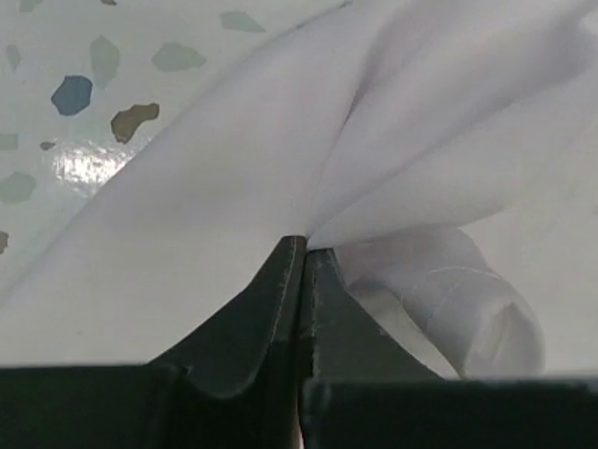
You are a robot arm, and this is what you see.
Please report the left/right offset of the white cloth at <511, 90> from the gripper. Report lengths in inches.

Right: 2.3 inches.

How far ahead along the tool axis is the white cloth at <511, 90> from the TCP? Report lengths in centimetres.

4.8 centimetres.

